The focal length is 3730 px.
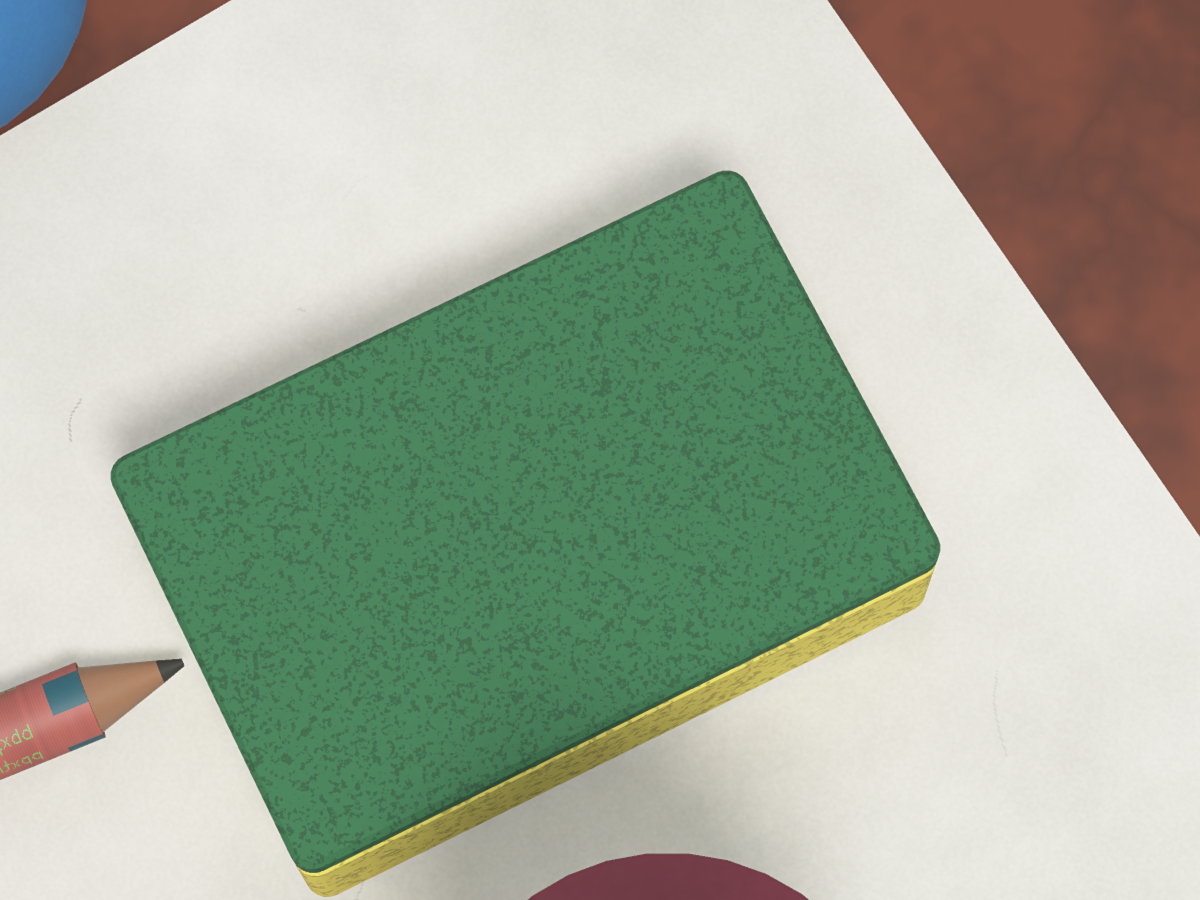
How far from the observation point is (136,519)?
58.8 centimetres

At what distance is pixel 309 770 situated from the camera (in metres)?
0.578

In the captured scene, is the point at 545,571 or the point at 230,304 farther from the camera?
the point at 230,304

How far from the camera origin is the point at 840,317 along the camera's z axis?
63.1 cm

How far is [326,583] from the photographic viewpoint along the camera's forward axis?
0.585 metres

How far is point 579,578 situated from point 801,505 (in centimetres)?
3.7

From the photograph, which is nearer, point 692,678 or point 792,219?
point 692,678

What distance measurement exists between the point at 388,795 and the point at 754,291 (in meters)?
0.099

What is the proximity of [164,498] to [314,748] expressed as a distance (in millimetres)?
47

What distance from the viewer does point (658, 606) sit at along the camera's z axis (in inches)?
22.99

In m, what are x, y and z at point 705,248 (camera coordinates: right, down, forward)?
(0.017, -0.032, 0.599)

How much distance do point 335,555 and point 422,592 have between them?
0.049 feet

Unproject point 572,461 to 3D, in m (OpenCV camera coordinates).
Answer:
(-0.004, 0.002, 0.590)

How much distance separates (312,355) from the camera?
2.066 feet

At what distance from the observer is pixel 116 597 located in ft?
2.032

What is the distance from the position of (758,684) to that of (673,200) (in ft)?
0.264

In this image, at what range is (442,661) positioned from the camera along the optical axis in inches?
22.91

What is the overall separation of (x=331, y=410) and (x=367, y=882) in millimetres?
78

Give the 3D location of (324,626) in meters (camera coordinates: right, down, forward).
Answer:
(-0.043, 0.028, 0.584)

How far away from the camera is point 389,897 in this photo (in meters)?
0.606
